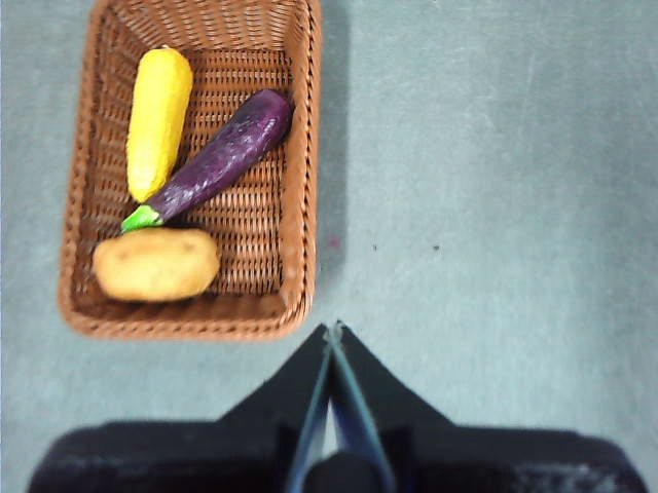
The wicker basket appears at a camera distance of 380 millimetres.
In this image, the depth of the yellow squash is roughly 378 millimetres.
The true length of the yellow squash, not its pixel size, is 130 millimetres.
